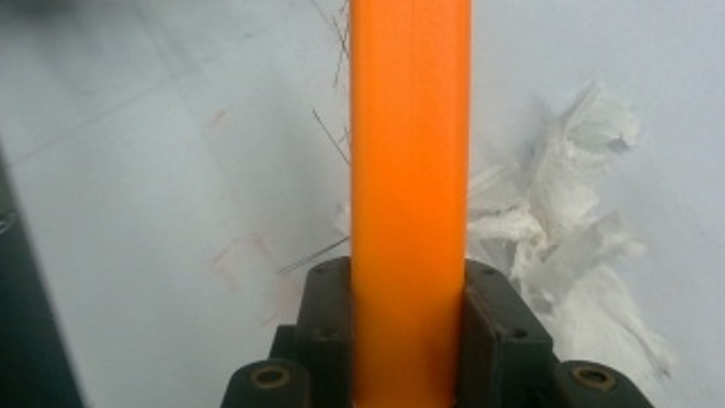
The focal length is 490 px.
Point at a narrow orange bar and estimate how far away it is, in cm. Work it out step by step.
Location: (408, 32)
Opposite edges: (354, 272), (463, 272)
Apparent size = 463 - 354 = 109 px
Actual size: about 2.0 cm
Depth = focal length * actual size / apparent size = 490 * 2.0 / 109 = 9.0 cm
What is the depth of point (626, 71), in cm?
24.8
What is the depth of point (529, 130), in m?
0.245
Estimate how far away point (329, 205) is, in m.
0.247
